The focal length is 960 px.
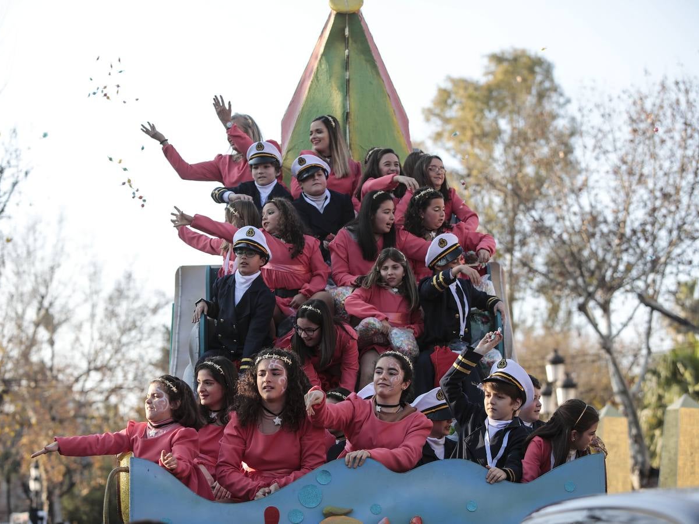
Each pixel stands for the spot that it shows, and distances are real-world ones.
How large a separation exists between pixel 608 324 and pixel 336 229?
1339 centimetres

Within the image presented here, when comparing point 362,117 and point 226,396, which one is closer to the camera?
point 226,396

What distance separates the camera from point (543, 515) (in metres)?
3.15

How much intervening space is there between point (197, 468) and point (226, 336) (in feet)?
6.31

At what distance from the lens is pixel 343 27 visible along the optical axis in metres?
10.5

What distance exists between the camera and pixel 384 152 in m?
8.48

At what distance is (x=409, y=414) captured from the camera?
5221mm

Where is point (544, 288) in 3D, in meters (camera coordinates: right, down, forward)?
(5.56, 0.76, 27.52)

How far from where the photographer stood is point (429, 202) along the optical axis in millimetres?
7739

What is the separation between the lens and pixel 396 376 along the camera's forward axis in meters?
5.22

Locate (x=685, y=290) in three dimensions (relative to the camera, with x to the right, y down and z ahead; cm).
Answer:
(1263, 108, 3638)

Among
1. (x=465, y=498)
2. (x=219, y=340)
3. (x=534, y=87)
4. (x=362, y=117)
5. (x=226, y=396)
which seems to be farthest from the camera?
(x=534, y=87)

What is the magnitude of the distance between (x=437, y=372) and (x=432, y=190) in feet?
6.02

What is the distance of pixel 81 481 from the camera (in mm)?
31366

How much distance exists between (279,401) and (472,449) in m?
1.23

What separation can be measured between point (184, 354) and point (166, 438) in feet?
7.57

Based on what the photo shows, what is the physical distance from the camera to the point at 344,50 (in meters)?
10.4

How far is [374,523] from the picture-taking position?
4.61 m

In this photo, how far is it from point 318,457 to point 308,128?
534cm

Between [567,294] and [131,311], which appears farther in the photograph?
[131,311]

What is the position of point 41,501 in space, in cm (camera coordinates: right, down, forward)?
(-1090, 847, 3384)

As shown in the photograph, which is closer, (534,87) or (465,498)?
(465,498)

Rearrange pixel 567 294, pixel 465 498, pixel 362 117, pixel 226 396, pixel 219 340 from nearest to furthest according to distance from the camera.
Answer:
1. pixel 465 498
2. pixel 226 396
3. pixel 219 340
4. pixel 362 117
5. pixel 567 294
